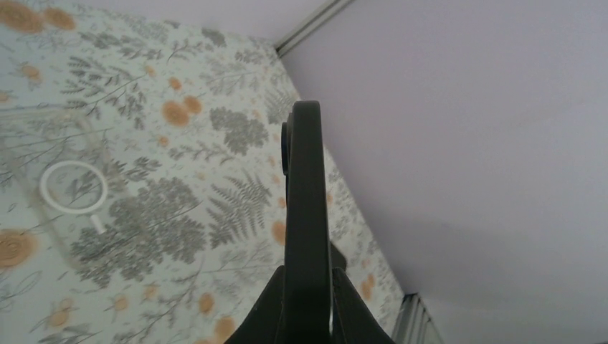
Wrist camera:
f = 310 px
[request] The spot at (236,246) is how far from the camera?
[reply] It's about 0.421 m away.
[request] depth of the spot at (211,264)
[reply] It's 0.381 m away.
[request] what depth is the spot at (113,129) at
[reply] I'd estimate 0.351 m.
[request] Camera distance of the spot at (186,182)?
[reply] That's 0.399 m.
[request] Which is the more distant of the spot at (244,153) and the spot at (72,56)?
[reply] The spot at (244,153) is further.
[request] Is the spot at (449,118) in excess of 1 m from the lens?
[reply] No
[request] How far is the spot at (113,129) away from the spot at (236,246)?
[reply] Looks like 0.207 m.
